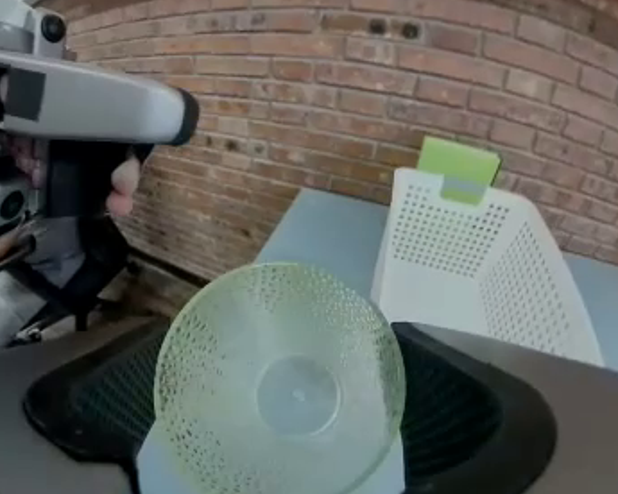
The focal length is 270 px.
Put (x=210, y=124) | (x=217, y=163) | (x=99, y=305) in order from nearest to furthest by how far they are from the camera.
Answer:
(x=210, y=124) → (x=217, y=163) → (x=99, y=305)

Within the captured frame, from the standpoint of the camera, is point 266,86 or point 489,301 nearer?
point 489,301

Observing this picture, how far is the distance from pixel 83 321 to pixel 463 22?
1685 mm

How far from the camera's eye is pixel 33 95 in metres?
0.058

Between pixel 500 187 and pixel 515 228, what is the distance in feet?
0.796

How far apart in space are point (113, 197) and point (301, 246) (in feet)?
1.637

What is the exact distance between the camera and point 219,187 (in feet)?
2.953

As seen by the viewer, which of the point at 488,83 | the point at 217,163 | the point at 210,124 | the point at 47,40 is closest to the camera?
the point at 47,40

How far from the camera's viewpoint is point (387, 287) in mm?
545

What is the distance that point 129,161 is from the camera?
115 mm

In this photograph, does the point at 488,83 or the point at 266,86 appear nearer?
the point at 488,83

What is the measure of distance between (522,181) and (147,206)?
1.398m

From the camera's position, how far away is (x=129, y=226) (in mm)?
1296

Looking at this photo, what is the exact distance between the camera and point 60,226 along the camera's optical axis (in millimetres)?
661

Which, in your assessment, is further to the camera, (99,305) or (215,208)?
(99,305)

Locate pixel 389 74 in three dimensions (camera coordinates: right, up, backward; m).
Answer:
(0.194, 0.381, -0.526)

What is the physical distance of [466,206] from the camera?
0.464 m

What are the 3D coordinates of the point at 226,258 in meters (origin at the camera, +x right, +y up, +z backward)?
(-0.358, -0.058, -1.159)

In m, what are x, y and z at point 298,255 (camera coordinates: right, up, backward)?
(-0.023, -0.018, -0.591)

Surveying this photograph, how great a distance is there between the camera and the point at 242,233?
3.344 feet

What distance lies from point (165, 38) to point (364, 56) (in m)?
0.595

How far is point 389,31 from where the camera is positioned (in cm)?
46.3

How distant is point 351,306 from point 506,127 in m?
0.679
